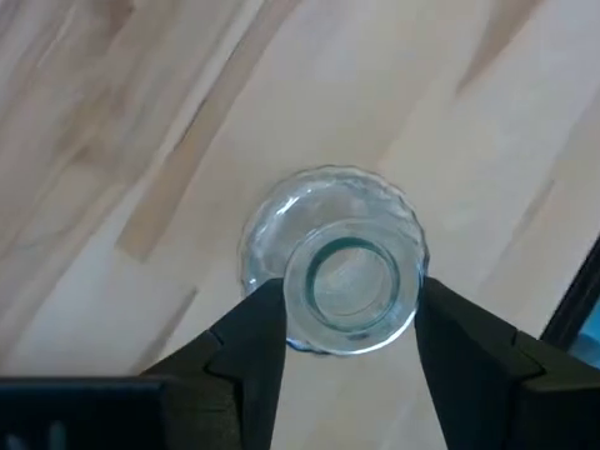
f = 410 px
### point (109, 286) vs point (340, 334), which is further away
Point (109, 286)

### please estimate depth for point (473, 273)
No need to be exact.
Approximately 22 cm

### Please report the distance between the lens and point (356, 75). No need to be exact.
Approximately 20 cm

### i need the depth for point (4, 80)
No need to be exact.
Approximately 17 cm

### What's the camera depth reading for point (115, 115)? No need to be exact.
Approximately 18 cm

### Find out if point (444, 166) is farther than 40 cm from the camera
Nope

### Give me the direct distance from point (444, 166) to point (356, 75). No need to be exact.
Approximately 7 cm

